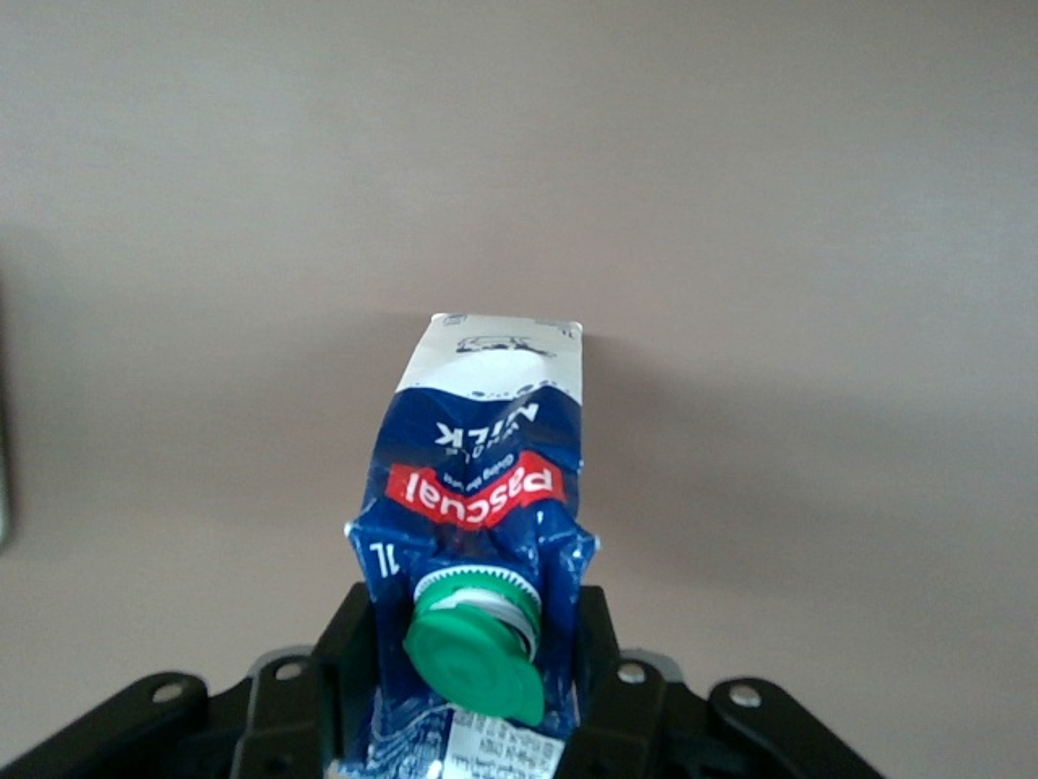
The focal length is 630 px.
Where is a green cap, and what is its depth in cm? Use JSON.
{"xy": [474, 633], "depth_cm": 13.5}
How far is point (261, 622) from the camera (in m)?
0.418
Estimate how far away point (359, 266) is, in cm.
36.8
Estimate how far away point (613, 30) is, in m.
0.339
